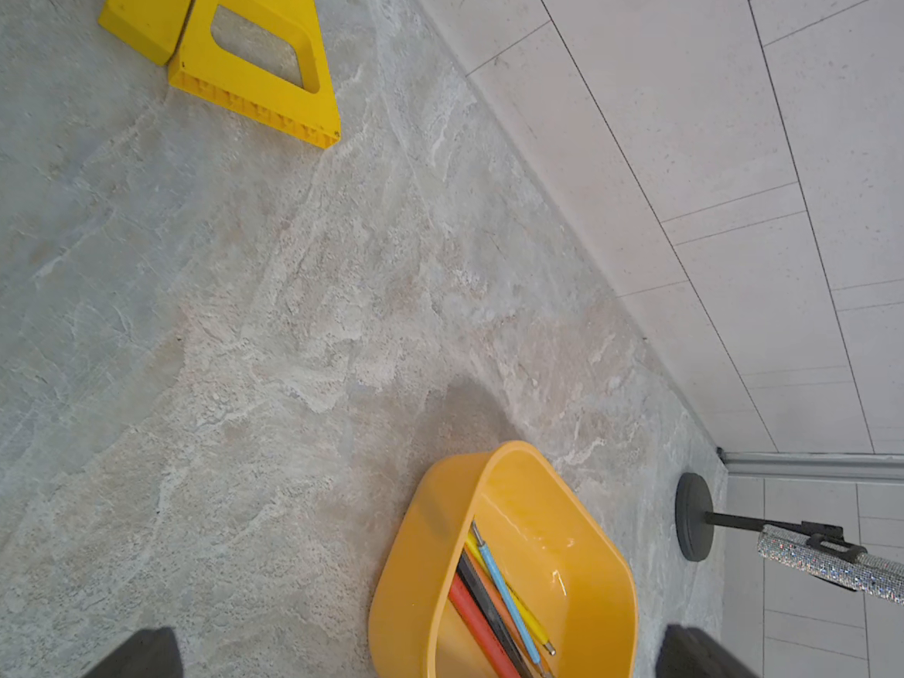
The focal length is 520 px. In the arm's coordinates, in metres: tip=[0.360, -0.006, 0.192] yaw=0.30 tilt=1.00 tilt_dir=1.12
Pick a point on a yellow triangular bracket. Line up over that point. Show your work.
Yellow triangular bracket: pixel (208, 71)
Spot straight below the gripper: (108, 544)
Gap right in the picture ≈ 0.016 m
Gap up in the picture ≈ 0.208 m
Picture right, in the arm's axes = (cos(yaw), sin(yaw)) = (cos(0.30), sin(0.30)) = (0.955, 0.296)
Picture up, in the arm's axes = (-sin(yaw), cos(yaw)) = (-0.296, 0.955)
Move = gap right × picture right + gap up × picture up = 0.016 × (0.955, 0.296) + 0.208 × (-0.296, 0.955) = (-0.046, 0.203) m
Goal = tip + move = (0.360, -0.006) + (-0.046, 0.203) = (0.314, 0.197) m
Distance to move = √((-0.046)² + 0.203²) = 0.208 m
Lined up already (within 0.02 m)? 0.208 ≥ 0.02, so no
